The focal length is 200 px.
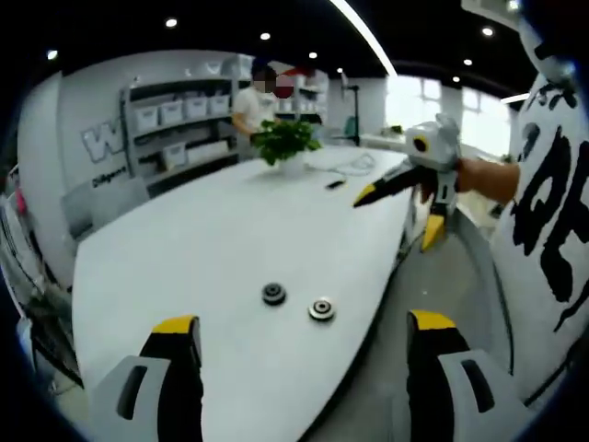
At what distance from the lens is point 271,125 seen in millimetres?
902

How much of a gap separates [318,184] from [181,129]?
2.43m

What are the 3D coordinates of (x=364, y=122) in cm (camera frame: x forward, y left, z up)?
(437.9, -170.3, 267.9)

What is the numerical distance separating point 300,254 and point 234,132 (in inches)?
118.94

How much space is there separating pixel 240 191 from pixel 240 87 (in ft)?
8.45

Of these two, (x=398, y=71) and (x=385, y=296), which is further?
(x=398, y=71)

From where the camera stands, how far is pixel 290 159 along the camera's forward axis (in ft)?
3.12

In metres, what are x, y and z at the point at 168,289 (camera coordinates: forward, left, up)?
(0.350, 0.292, -0.142)

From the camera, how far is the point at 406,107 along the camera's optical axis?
11.974 ft

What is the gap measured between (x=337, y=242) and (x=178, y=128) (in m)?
2.74

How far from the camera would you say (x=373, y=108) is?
13.495 ft

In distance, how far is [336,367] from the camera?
8.71 inches

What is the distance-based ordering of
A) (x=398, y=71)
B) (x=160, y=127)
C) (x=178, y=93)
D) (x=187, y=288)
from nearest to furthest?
(x=187, y=288) < (x=160, y=127) < (x=178, y=93) < (x=398, y=71)

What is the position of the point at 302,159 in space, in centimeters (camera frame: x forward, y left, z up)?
(98.2, -1.5, 34.6)

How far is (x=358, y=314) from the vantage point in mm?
300

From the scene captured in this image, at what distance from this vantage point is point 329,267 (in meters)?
0.41

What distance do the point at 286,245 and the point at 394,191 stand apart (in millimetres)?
295

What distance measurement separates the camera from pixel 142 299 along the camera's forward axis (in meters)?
0.31

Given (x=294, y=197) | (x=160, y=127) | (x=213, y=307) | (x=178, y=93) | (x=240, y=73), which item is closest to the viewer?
(x=213, y=307)

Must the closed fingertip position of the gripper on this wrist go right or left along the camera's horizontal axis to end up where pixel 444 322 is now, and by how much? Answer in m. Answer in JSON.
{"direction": "right", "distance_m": 0.074}

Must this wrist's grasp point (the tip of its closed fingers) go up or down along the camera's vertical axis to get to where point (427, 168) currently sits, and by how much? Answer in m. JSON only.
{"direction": "up", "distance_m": 0.147}

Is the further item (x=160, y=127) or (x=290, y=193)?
(x=160, y=127)

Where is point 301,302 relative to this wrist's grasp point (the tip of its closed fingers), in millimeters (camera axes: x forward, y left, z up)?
(216, 0, -78)

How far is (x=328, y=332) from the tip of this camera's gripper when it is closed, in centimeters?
19.9

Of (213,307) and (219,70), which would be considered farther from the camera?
(219,70)

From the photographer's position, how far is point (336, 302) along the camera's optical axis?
327 millimetres

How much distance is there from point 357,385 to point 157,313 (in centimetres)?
38.2
